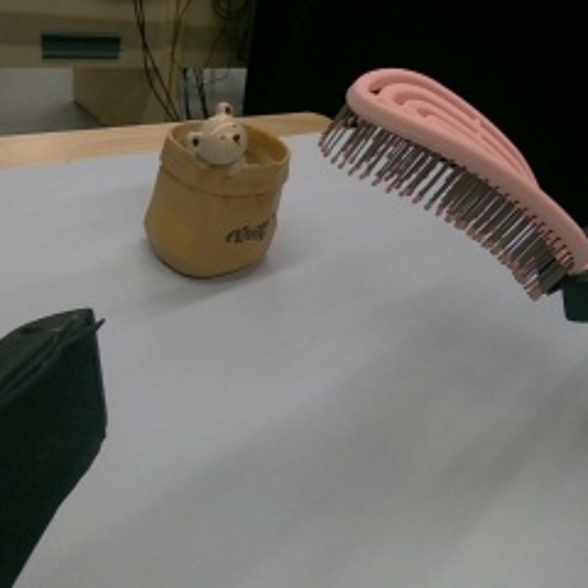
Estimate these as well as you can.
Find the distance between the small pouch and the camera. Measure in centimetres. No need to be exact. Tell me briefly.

Around 31 centimeters.

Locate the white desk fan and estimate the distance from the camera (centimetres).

I'd need a view that shows the white desk fan, and this one doesn't.

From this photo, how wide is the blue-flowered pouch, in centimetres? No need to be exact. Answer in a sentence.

I can't tell, because I don't see any blue-flowered pouch.

